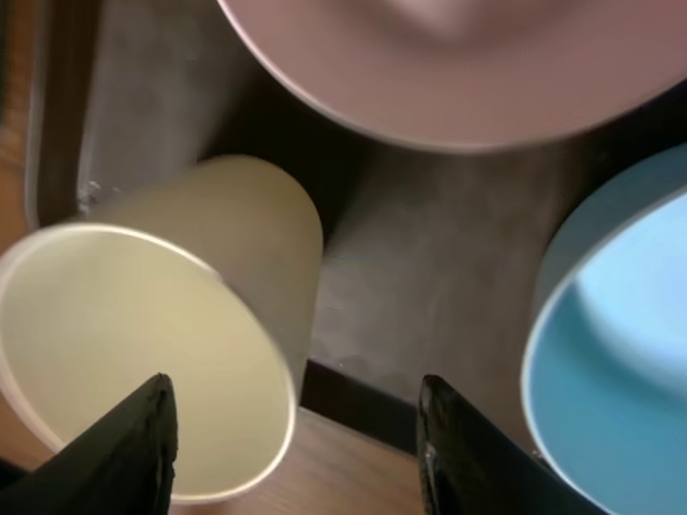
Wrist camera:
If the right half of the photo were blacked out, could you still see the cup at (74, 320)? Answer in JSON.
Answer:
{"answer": "yes"}
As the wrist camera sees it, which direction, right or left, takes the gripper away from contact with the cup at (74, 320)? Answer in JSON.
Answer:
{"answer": "right"}
